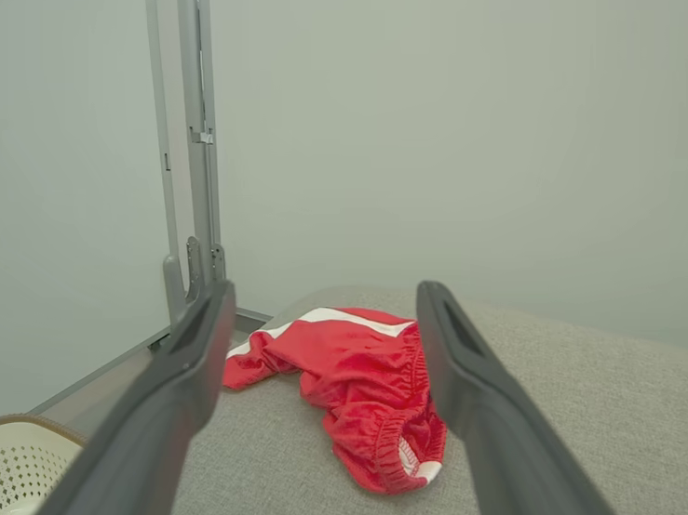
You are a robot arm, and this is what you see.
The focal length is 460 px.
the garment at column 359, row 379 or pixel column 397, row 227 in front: The garment at column 359, row 379.
